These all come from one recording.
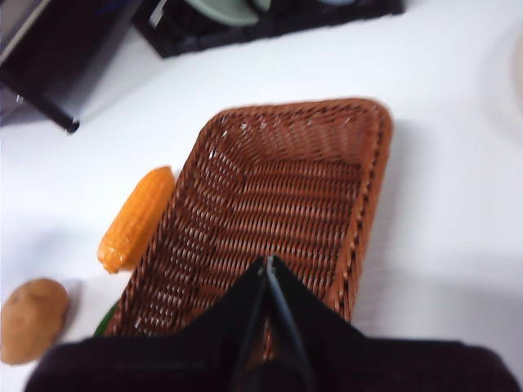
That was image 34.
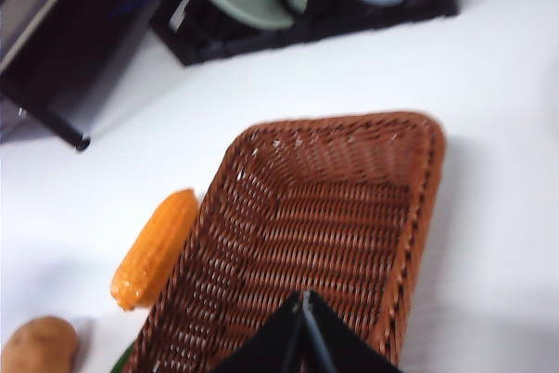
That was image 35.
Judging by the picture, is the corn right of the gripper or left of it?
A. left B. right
A

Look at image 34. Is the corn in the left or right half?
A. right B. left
B

